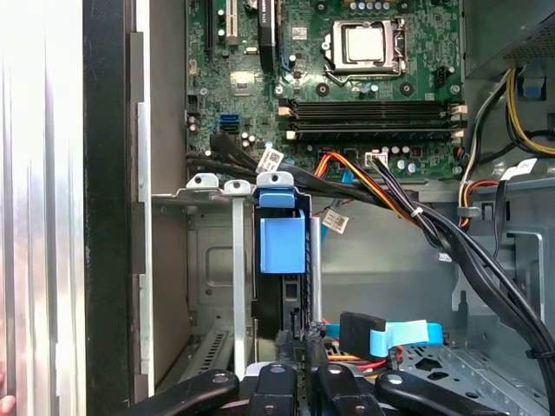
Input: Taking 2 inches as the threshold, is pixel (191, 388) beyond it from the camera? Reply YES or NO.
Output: YES.
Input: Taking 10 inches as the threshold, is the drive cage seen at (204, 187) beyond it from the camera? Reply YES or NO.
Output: NO.
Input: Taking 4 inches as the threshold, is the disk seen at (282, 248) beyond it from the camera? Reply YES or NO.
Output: YES.
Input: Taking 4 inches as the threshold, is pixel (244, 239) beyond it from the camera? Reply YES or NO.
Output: YES.
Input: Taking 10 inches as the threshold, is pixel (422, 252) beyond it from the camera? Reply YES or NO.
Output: YES.
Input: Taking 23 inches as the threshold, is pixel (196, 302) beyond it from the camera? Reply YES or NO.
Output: NO.
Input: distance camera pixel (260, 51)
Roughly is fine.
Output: Around 10 inches.
